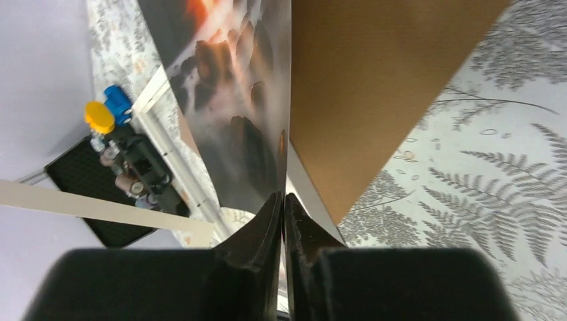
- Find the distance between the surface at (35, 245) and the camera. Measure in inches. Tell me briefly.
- The depth is 34.6 in.
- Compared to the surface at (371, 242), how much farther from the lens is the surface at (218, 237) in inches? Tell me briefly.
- 12.7 in.
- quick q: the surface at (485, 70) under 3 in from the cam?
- no
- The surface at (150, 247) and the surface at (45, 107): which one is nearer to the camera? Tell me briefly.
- The closer one is the surface at (45, 107).
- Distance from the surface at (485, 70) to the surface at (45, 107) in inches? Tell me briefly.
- It comes to 33.1 in.
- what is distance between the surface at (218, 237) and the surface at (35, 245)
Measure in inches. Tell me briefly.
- That's roughly 26.5 in.
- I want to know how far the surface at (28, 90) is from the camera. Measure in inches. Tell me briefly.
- Around 23.0 in.
